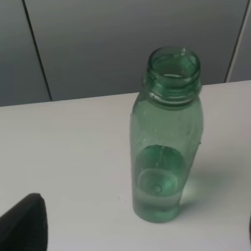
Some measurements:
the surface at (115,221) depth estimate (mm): 387
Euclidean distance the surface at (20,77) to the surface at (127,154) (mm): 299
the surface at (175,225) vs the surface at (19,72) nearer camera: surface at (175,225)
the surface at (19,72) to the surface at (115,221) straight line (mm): 370
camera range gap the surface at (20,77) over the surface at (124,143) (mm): 156
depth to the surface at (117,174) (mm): 434
